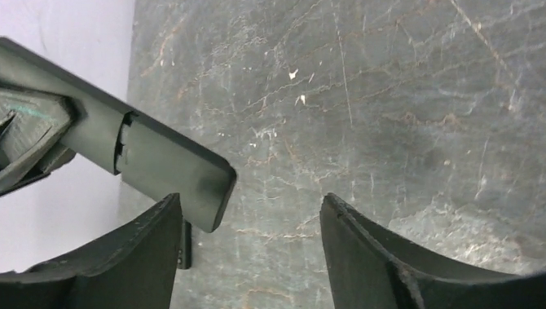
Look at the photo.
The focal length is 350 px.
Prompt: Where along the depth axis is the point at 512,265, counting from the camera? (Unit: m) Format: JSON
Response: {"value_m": 0.163}

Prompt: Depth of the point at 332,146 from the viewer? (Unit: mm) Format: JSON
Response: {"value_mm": 252}

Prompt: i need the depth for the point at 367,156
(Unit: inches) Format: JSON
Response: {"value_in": 9.0}

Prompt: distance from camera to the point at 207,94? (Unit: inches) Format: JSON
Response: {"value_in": 16.1}

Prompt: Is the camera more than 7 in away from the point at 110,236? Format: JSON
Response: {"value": false}

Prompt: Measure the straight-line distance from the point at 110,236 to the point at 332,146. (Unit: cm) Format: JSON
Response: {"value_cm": 18.2}

